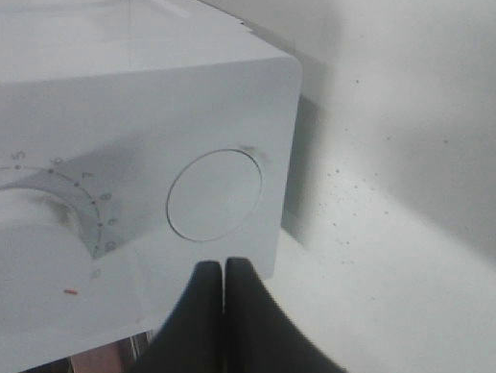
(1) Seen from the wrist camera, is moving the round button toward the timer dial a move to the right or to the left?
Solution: left
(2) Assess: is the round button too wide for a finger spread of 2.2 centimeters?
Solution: yes
